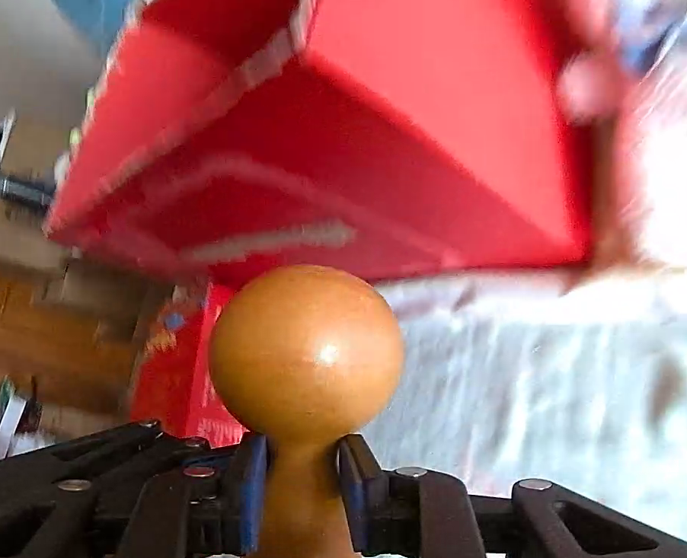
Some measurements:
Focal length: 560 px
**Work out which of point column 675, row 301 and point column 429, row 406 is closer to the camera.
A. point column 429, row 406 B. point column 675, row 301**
B

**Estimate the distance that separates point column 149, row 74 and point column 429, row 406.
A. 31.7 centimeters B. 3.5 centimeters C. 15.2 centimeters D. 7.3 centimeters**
A

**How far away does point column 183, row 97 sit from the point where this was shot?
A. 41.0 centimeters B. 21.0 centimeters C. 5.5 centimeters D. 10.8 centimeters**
A

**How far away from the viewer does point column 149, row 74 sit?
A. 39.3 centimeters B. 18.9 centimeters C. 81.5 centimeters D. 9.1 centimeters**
A

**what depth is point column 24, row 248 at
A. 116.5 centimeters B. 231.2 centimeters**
A

